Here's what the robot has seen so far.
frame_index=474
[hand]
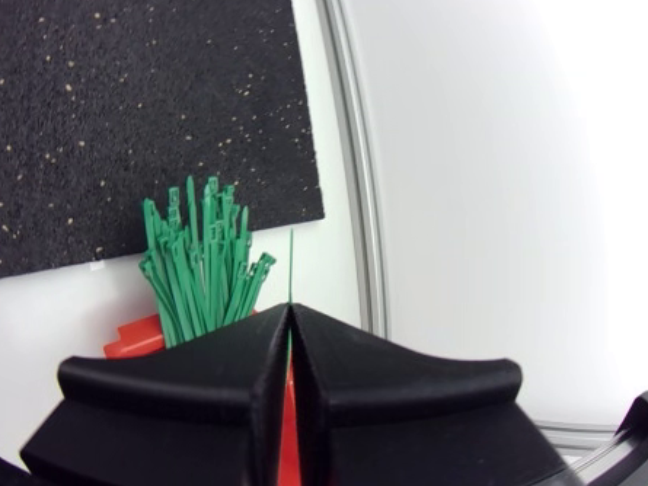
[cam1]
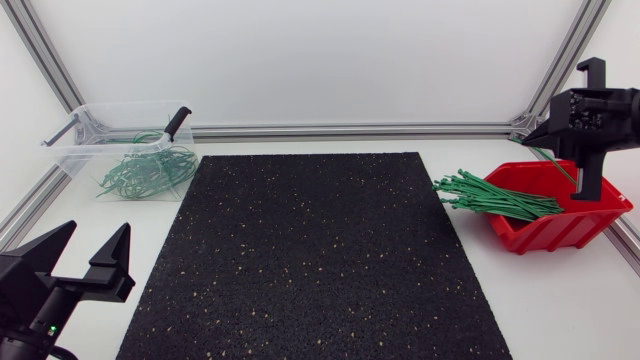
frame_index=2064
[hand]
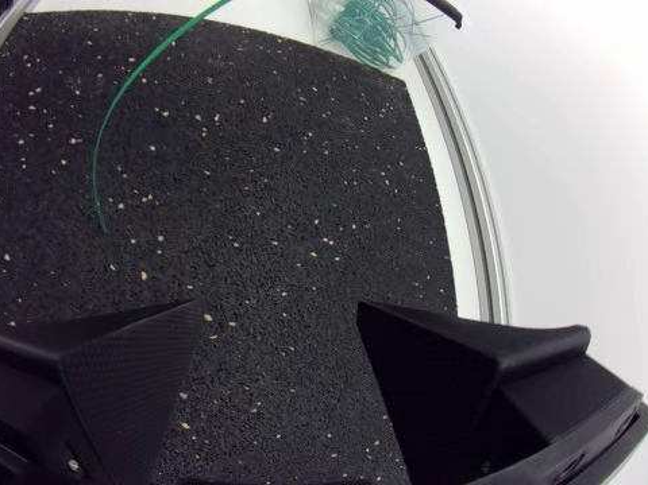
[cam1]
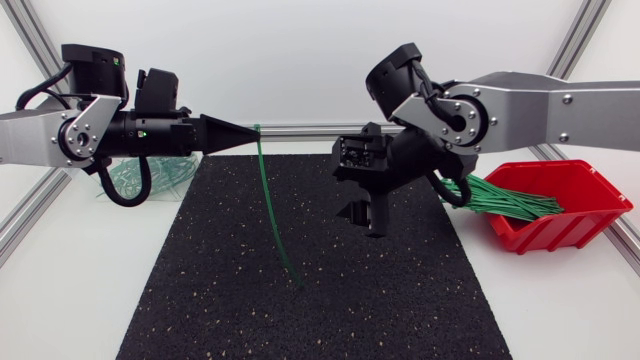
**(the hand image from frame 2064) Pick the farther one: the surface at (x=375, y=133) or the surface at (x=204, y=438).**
The surface at (x=375, y=133)

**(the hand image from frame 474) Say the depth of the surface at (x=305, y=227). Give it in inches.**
Approx. 18.3 inches

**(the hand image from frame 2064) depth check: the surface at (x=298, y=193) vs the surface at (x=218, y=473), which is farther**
The surface at (x=298, y=193)

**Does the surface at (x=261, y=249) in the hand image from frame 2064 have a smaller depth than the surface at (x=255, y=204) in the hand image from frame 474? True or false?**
True

